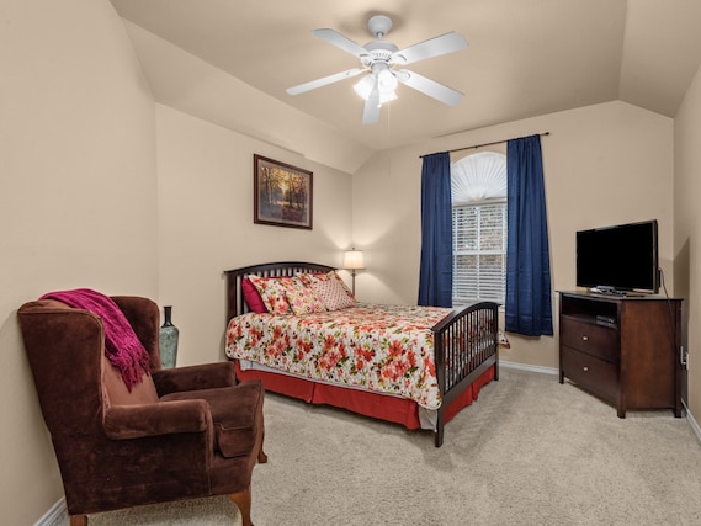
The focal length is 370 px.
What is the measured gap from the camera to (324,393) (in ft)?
9.50

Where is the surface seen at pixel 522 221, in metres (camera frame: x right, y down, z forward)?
(1.86, -0.45, 3.90)

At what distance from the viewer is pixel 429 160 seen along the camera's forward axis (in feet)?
15.0

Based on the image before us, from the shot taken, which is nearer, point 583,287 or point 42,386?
point 42,386

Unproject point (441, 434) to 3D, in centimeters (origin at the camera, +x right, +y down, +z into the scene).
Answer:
(58, 109, 232)

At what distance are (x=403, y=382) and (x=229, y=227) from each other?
2277 mm

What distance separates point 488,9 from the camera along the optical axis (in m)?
2.23

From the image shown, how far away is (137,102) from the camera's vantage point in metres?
2.67

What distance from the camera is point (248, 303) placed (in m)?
3.56

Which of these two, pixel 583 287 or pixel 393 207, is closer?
pixel 583 287

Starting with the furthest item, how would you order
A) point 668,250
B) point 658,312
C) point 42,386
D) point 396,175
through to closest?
1. point 396,175
2. point 668,250
3. point 658,312
4. point 42,386

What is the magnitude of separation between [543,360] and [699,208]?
6.72 feet

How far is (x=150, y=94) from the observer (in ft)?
9.59

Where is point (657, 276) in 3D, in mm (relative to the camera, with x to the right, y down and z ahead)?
(2250, 99, 2623)

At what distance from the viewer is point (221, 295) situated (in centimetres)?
355

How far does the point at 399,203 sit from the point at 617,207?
2.41 metres

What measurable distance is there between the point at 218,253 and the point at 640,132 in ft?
13.5

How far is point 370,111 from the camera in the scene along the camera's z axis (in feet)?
8.86

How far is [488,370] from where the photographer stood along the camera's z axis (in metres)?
3.39

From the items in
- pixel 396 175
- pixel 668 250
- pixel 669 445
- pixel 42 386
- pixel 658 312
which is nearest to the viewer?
pixel 42 386

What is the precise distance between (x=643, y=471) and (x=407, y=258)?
323 centimetres

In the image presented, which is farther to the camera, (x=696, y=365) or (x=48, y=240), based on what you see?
(x=696, y=365)

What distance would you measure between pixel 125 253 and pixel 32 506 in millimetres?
1422
